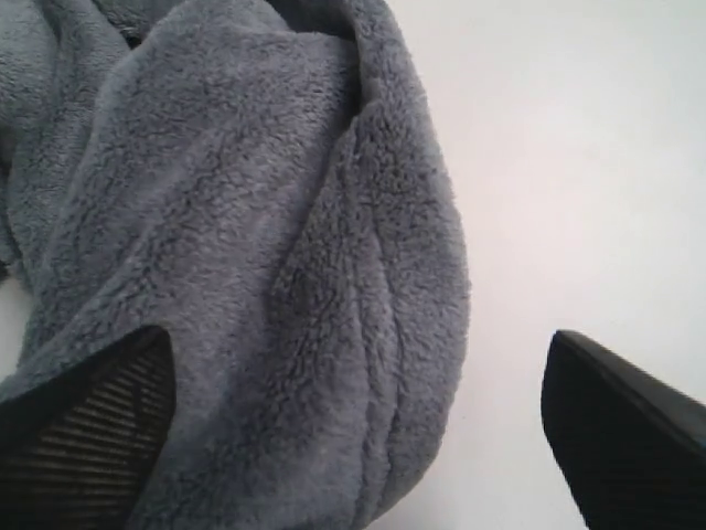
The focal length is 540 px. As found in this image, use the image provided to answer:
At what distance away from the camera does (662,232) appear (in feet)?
0.77

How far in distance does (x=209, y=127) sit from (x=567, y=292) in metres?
0.17

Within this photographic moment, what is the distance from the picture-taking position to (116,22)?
0.22 meters

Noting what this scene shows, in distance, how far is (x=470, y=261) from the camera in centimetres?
23.7

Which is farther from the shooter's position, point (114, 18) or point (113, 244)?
point (114, 18)

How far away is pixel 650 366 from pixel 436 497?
0.333 ft

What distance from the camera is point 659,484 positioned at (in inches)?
2.97

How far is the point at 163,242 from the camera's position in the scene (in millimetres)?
125

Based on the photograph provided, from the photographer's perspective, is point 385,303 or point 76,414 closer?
point 76,414

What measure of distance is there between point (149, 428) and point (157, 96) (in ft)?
0.28

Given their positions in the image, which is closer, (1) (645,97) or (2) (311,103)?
(2) (311,103)

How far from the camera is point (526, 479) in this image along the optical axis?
0.714 ft

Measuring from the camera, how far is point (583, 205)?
0.780ft

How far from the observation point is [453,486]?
8.63 inches

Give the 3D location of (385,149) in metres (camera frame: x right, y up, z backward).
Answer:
(0.007, 0.021, -0.122)

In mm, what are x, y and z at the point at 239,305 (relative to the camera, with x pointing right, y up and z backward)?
(-26, -15, -128)

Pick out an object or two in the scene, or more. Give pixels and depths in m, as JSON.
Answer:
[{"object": "towel", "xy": [253, 253], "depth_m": 0.130}]

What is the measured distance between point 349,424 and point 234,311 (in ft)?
0.12
